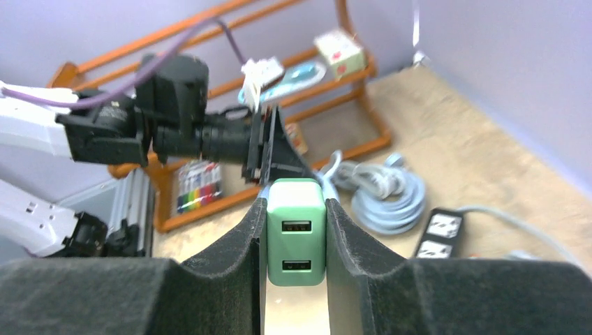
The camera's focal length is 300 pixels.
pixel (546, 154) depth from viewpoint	481mm.
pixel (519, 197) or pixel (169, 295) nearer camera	Pixel (169, 295).
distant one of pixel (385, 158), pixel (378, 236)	Pixel (385, 158).
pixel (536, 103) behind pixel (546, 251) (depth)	63mm.
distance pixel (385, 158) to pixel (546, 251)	275mm.
